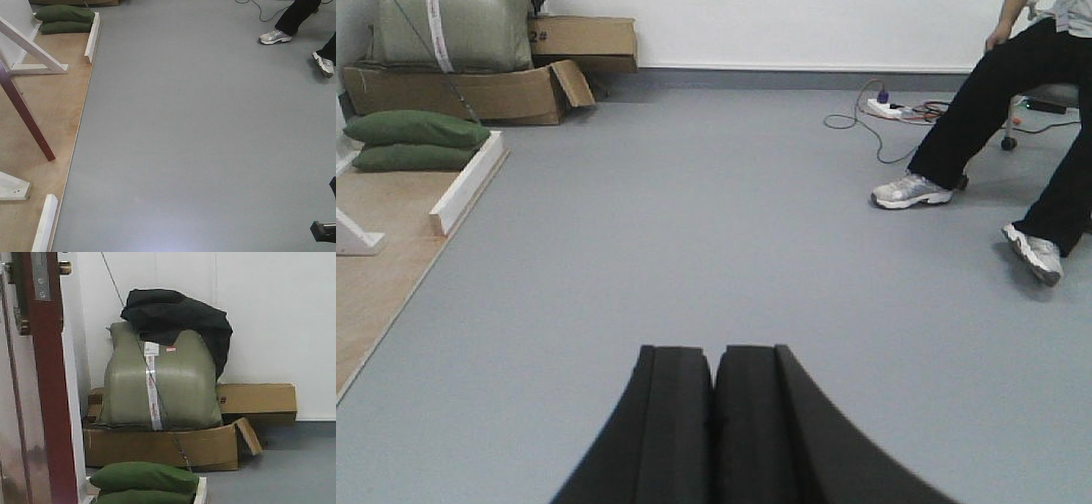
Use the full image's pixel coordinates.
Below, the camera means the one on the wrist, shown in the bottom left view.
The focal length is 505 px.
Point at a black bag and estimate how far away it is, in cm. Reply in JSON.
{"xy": [178, 307], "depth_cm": 272.6}
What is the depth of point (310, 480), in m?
2.538
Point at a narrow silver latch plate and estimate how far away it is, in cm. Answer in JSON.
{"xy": [36, 256], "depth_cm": 75.8}
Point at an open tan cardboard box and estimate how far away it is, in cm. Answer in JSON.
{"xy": [160, 449], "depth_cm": 262.7}
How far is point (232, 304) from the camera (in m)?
2.949
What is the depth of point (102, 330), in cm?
305.4
